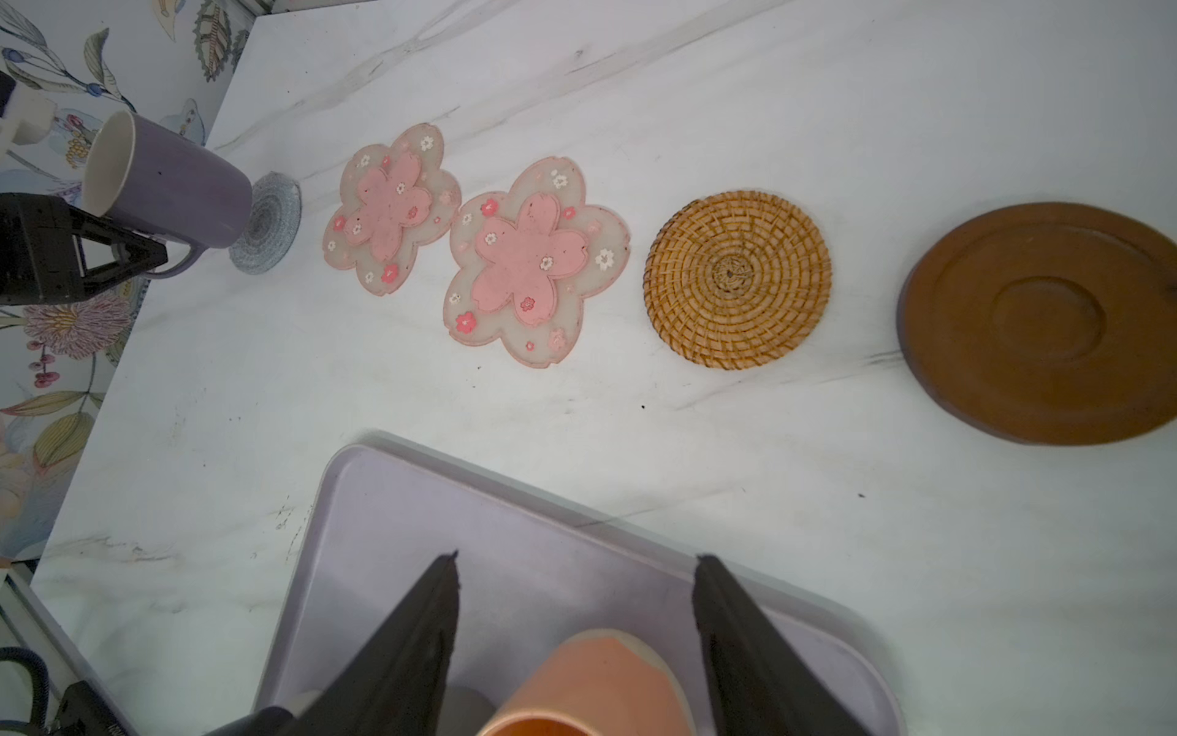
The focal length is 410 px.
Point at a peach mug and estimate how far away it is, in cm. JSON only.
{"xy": [599, 681], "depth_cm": 17.7}
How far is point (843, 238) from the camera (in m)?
0.238
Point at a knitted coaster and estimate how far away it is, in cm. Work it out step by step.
Position in the image: (270, 222)
Opposite edges: (250, 274), (287, 175)
Size in pixels = √((287 − 250)² + (274 − 175)²) = 106 px
True size ≈ 10.6 cm
Distance from the camera = focal length × true size / size in pixels = 410 × 10.6 / 106 = 41.0 cm
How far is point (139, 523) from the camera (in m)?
0.419
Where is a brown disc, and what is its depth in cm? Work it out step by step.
Position in the image: (1044, 322)
Opposite edges: (1036, 203), (1036, 444)
Size in pixels = 444 − 203 = 241 px
True size ≈ 10.9 cm
Distance from the camera = focal length × true size / size in pixels = 410 × 10.9 / 241 = 18.5 cm
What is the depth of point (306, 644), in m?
0.314
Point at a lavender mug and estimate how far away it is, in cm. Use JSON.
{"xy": [184, 184], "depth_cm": 34.6}
